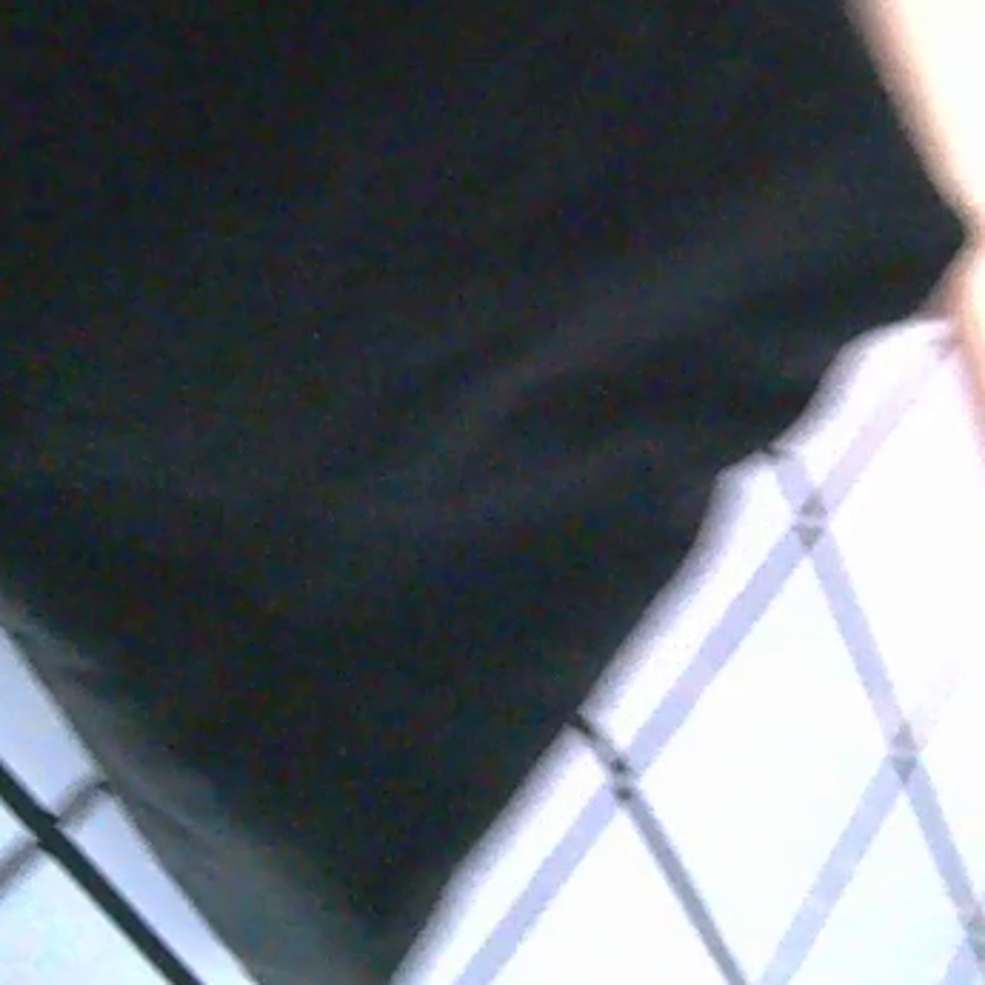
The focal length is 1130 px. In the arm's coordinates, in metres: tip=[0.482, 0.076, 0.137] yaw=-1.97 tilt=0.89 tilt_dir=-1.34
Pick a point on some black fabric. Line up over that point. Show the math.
Black fabric: pixel (252, 209)
Where the gripper would land: (88, 696)
Gap right in the picture ≈ 0.019 m
Gap up in the picture ≈ 0.068 m
Picture right, in the arm's axes = (cos(yaw), sin(yaw)) = (cos(-1.97), sin(-1.97)) = (-0.389, -0.921)
Picture up, in the arm's axes = (-sin(yaw), cos(yaw)) = (0.921, -0.389)
Move = gap right × picture right + gap up × picture up = 0.019 × (-0.389, -0.921) + 0.068 × (0.921, -0.389) = (0.055, -0.044) m
Goal = tip + move = (0.482, 0.076) + (0.055, -0.044) = (0.537, 0.032) m
Distance to move = √(0.055² + (-0.044)²) = 0.070 m
Lined up to begin with (within 0.02 m)? 0.070 ≥ 0.02, so no
